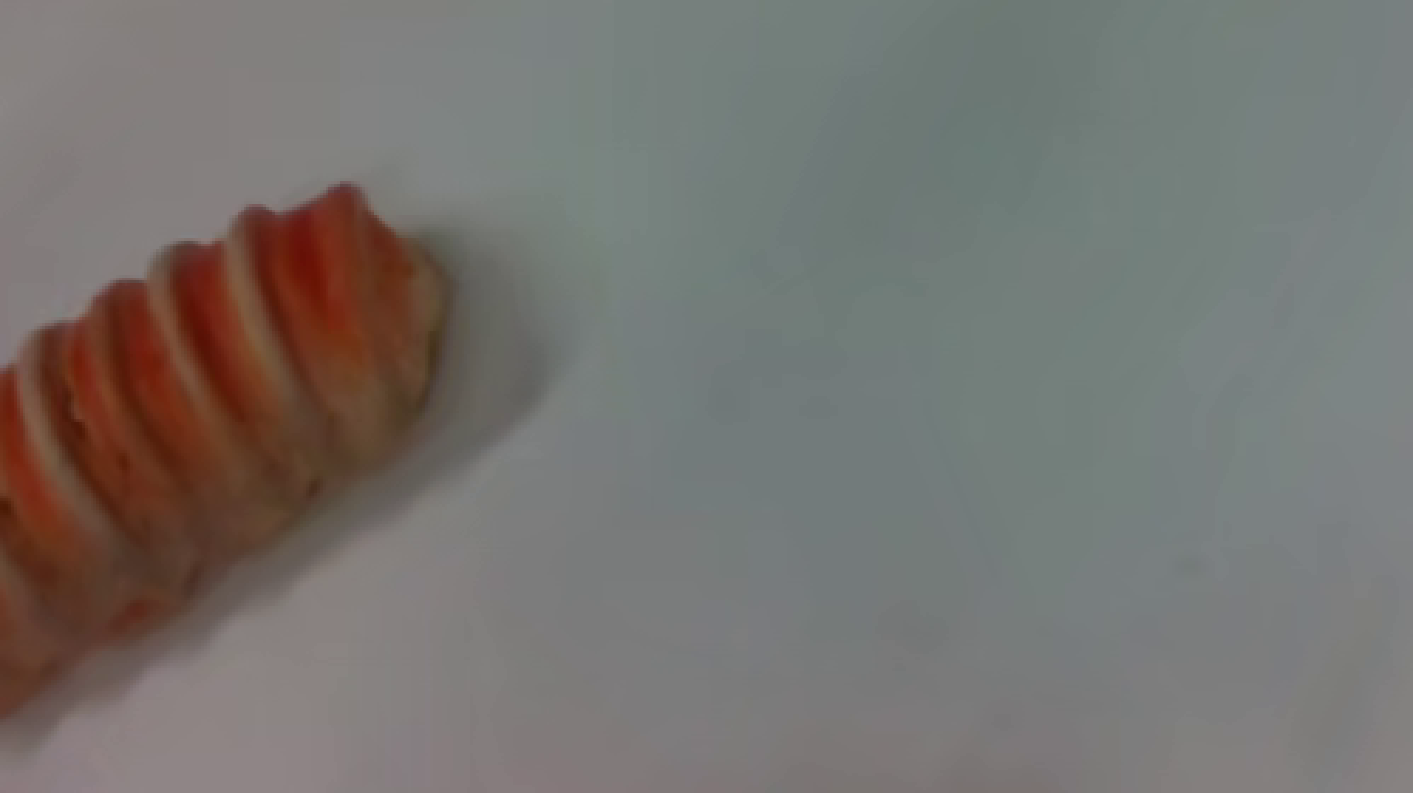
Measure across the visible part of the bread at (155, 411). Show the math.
Physical size ~ 5.5 cm
Edge pixels: (91, 307), (242, 550)
Apparent size = sqrt((242 - 91)**2 + (550 - 307)**2) = 286 px
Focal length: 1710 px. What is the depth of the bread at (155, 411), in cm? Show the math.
Depth = focal length * physical size / apparent size = 1710 * 5.5 / 286 = 32.9 cm
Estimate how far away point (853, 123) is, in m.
0.358
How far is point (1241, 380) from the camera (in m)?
0.305
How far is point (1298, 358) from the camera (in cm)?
30.4
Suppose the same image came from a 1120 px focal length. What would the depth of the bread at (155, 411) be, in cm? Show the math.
Depth = focal length * physical size / apparent size = 1120 * 5.5 / 286 = 21.5 cm
